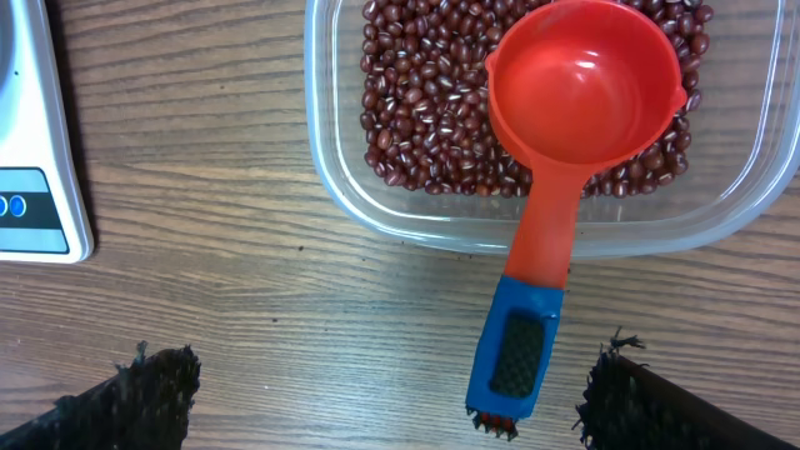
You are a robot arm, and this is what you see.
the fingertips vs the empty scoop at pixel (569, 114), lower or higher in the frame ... Lower.
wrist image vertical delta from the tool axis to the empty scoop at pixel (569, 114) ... Up by 4.5 centimeters.
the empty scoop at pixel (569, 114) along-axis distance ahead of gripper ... 8.7 centimeters.
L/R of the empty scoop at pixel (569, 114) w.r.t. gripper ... Right.
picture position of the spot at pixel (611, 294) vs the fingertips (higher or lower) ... Higher.
